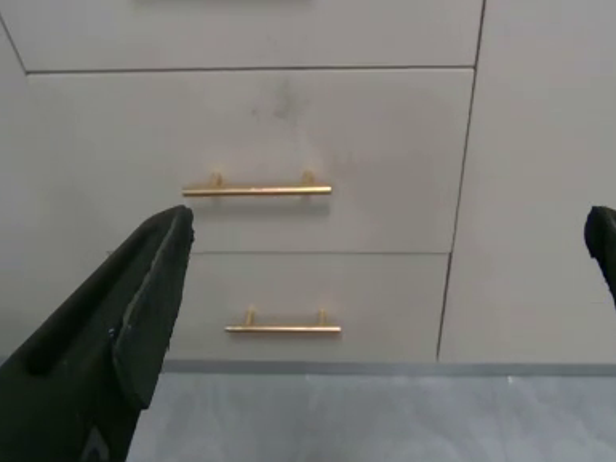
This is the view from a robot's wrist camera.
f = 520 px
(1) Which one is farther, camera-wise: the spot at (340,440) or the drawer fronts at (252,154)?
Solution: the spot at (340,440)
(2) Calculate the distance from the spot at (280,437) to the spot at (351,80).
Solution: 51.0 cm
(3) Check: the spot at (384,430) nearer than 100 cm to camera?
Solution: yes
